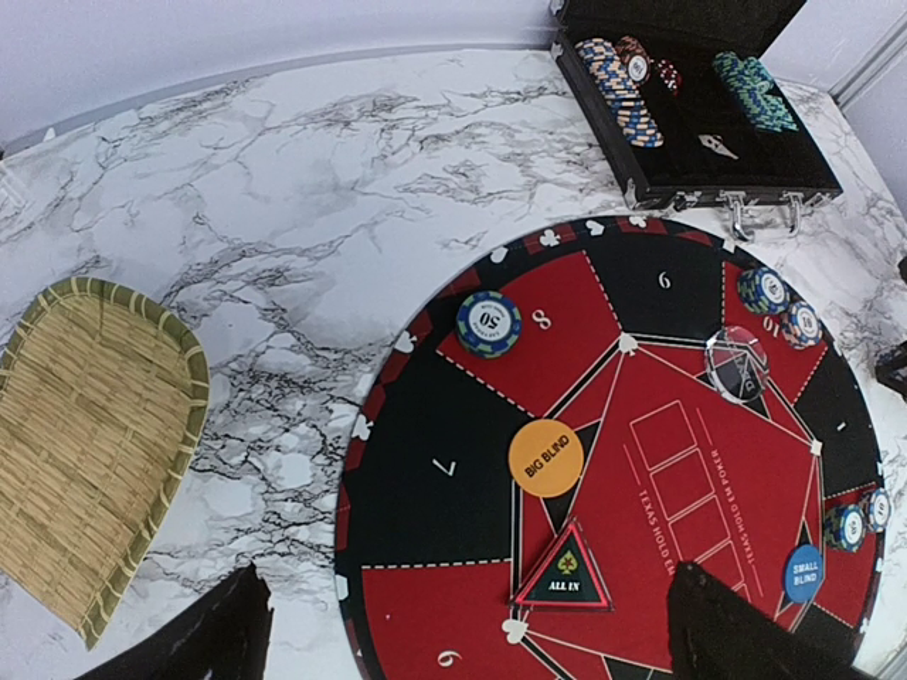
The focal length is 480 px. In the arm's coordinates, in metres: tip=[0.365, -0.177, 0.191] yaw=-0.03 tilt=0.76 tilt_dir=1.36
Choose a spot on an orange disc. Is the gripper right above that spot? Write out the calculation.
Orange disc: at (546, 449)
Spot straight below the gripper: (414, 538)
Error right in the picture ≈ 0.080 m
Error up in the picture ≈ 0.052 m
Picture right, in the arm's axes = (cos(yaw), sin(yaw)) = (cos(-0.03), sin(-0.03)) = (1.000, -0.030)
Picture up, in the arm's axes = (-sin(yaw), cos(yaw)) = (0.030, 1.000)
Move = error right × picture right + error up × picture up = 0.080 × (1.000, -0.030) + 0.052 × (0.030, 1.000) = (0.082, 0.050) m
Goal = tip + move = (0.365, -0.177) + (0.082, 0.050) = (0.447, -0.127) m
Distance to move = √(0.082² + 0.050²) = 0.096 m
Lined up (within 0.02 m)? 0.096 ≥ 0.02, so no
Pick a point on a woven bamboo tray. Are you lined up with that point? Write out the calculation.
Woven bamboo tray: at (102, 371)
Spot straight below the gripper: (414, 538)
Error right in the picture ≈ -0.211 m
Error up in the picture ≈ 0.090 m
Picture right, in the arm's axes = (cos(yaw), sin(yaw)) = (cos(-0.03), sin(-0.03)) = (1.000, -0.030)
Picture up, in the arm's axes = (-sin(yaw), cos(yaw)) = (0.030, 1.000)
Move = error right × picture right + error up × picture up = -0.211 × (1.000, -0.030) + 0.090 × (0.030, 1.000) = (-0.208, 0.096) m
Goal = tip + move = (0.365, -0.177) + (-0.208, 0.096) = (0.157, -0.081) m
Distance to move = √((-0.208)² + 0.096²) = 0.229 m
Lined up (within 0.02 m)? 0.229 ≥ 0.02, so no
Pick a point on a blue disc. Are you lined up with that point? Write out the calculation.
Blue disc: at (804, 573)
Spot straight below the gripper: (414, 538)
Error right in the picture ≈ 0.302 m
Error up in the picture ≈ -0.060 m
Picture right, in the arm's axes = (cos(yaw), sin(yaw)) = (cos(-0.03), sin(-0.03)) = (1.000, -0.030)
Picture up, in the arm's axes = (-sin(yaw), cos(yaw)) = (0.030, 1.000)
Move = error right × picture right + error up × picture up = 0.302 × (1.000, -0.030) + (-0.060) × (0.030, 1.000) = (0.300, -0.069) m
Goal = tip + move = (0.365, -0.177) + (0.300, -0.069) = (0.665, -0.246) m
Distance to move = √(0.300² + (-0.069)²) = 0.308 m
Lined up (within 0.02 m)? 0.308 ≥ 0.02, so no
